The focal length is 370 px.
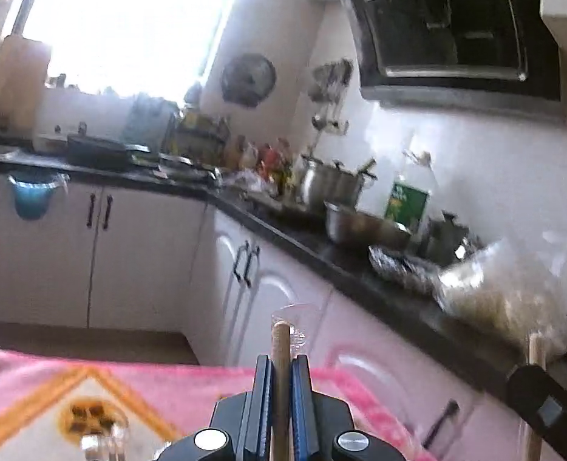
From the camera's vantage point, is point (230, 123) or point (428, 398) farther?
point (230, 123)

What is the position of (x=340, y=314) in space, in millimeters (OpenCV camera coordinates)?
(117, 168, 740)

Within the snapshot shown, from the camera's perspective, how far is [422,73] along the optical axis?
1.206 metres

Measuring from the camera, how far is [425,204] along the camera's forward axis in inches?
44.28

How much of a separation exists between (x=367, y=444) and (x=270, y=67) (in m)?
2.093

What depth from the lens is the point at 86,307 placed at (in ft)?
4.304

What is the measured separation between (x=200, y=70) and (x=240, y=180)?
0.725 meters

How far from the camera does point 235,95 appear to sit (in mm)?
1908

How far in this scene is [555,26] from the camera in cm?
63.2

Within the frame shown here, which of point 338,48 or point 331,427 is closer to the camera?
point 331,427

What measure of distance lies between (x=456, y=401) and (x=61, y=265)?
1321 mm

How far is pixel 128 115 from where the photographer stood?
5.557 feet

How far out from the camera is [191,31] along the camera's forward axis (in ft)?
5.853

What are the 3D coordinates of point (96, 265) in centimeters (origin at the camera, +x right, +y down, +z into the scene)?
(-70.6, 11.4, 129.0)

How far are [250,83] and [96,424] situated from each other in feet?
6.102

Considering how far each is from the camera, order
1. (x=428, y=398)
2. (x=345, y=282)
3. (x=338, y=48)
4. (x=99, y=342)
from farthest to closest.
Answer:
(x=338, y=48)
(x=99, y=342)
(x=345, y=282)
(x=428, y=398)

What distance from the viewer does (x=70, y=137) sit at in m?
1.313

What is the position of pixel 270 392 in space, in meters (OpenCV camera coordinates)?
(-0.004, 0.045, 0.097)

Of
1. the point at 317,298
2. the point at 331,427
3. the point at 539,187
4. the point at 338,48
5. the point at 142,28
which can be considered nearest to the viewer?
the point at 331,427

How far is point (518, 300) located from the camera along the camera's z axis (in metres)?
0.522

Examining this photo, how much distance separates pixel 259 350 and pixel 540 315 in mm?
735

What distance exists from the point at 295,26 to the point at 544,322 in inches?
79.86

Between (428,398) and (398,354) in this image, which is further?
(398,354)
